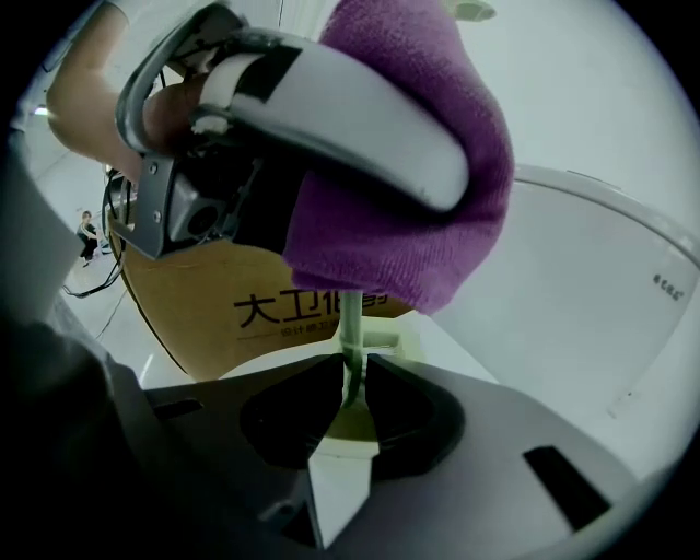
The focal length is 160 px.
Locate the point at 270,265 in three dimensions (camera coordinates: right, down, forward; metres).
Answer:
(-0.139, -0.017, 0.265)

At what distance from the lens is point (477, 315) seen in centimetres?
24.7

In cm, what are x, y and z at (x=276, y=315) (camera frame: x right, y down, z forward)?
(-15.2, 8.1, 30.9)

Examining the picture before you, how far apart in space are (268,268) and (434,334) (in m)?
0.323

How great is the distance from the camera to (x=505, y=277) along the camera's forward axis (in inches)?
7.68

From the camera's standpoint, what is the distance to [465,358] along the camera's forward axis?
225mm

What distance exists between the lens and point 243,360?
0.316m

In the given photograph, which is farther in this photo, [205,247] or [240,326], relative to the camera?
[240,326]

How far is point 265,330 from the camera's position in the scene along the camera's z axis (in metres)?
0.312

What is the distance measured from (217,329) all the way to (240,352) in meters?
0.077

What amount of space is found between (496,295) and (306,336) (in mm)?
378

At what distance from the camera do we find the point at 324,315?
0.353m

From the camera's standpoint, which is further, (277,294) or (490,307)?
(277,294)

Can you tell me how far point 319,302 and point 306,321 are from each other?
5.2cm

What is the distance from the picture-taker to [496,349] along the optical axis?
20.9 centimetres

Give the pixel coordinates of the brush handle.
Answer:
[351,325]

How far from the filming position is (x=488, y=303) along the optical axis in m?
0.226
